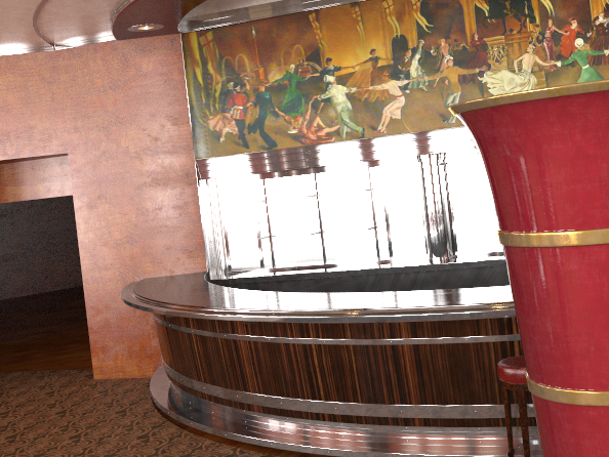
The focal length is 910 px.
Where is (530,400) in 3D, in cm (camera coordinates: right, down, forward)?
(140, 106, 572)

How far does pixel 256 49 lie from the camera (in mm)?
9153

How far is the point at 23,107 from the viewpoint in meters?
9.56

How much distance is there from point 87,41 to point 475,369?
5723 millimetres

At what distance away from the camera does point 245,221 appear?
9.59 meters

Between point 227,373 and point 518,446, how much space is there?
7.44 ft

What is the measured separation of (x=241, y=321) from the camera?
6673 mm

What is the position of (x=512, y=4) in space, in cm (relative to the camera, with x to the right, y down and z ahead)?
(190, -205, 831)

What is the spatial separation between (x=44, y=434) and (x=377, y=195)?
152 inches

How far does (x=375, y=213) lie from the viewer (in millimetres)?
9127

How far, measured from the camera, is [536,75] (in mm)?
8302

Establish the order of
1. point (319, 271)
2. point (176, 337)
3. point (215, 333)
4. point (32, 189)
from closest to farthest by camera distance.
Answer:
point (215, 333) → point (176, 337) → point (319, 271) → point (32, 189)

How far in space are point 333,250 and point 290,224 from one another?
528 millimetres

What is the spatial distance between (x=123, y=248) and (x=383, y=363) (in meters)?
4.33

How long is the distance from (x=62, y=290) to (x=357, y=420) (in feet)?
50.1

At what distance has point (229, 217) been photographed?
9.65 metres

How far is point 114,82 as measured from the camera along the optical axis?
9391 millimetres

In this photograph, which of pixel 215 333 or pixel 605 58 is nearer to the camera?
pixel 215 333

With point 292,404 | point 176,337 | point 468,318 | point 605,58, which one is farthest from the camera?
point 605,58

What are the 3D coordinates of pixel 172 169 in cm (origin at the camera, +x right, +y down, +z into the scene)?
(-137, -62, 943)

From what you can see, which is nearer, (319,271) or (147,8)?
(147,8)

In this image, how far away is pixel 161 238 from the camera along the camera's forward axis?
31.1 ft

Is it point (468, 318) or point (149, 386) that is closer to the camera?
point (468, 318)
